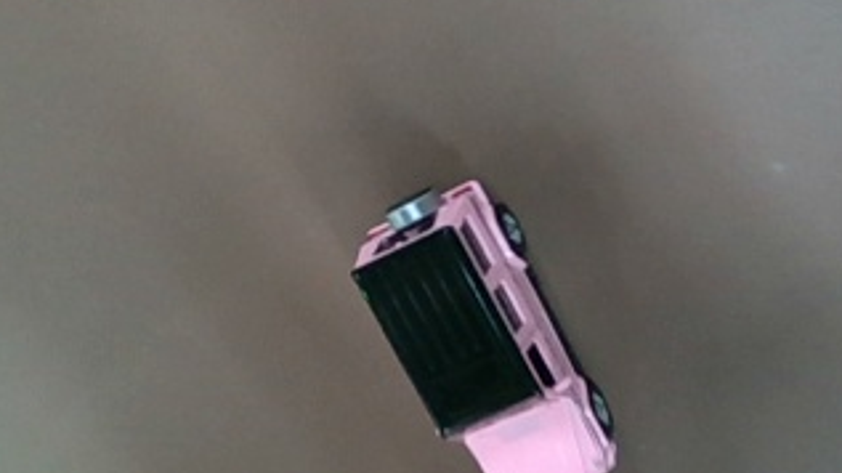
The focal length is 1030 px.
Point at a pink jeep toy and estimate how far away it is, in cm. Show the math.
Pixel: (447, 283)
Endpoints: (417, 387), (552, 312)
Apparent size = sqrt((552 - 417)**2 + (387 - 312)**2) = 154 px
Physical size ~ 5.7 cm
Distance from the camera = focal length * physical size / apparent size = 1030 * 5.7 / 154 = 38.1 cm
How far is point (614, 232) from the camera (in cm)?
38.6
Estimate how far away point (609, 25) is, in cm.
36.6
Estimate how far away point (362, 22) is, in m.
0.382
